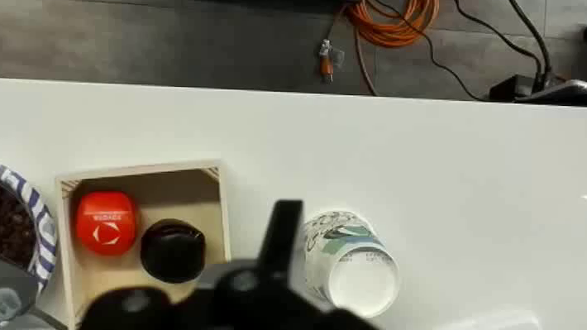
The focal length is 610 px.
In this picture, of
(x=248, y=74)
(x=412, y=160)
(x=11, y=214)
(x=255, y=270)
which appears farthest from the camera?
(x=248, y=74)

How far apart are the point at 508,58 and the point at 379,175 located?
1.09 meters

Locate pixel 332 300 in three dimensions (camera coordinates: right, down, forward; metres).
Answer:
(0.032, 0.108, 0.483)

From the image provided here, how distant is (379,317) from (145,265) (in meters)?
0.24

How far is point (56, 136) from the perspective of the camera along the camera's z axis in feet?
1.83

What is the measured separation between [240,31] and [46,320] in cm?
100.6

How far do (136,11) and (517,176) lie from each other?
1052 millimetres

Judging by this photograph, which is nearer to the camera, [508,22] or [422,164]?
[422,164]

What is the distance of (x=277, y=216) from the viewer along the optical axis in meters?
0.15

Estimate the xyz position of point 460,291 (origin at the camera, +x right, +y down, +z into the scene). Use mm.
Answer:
(177, 133, 628)

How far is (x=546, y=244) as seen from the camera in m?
0.64

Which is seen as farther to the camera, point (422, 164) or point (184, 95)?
point (422, 164)

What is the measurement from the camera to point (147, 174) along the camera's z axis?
0.57 metres

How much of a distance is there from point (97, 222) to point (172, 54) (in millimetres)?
973

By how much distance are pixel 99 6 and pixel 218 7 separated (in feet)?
0.86

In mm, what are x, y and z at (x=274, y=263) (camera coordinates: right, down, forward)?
(-4, 20, 127)

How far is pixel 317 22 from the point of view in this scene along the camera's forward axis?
1475 millimetres

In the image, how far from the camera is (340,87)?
148.9 cm

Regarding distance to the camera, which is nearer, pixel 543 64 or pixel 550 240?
pixel 550 240

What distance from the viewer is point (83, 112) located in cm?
56.1

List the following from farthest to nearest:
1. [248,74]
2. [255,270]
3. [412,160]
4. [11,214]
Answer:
[248,74] → [412,160] → [11,214] → [255,270]

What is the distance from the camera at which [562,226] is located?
641 millimetres

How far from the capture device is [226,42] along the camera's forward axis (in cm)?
144.9
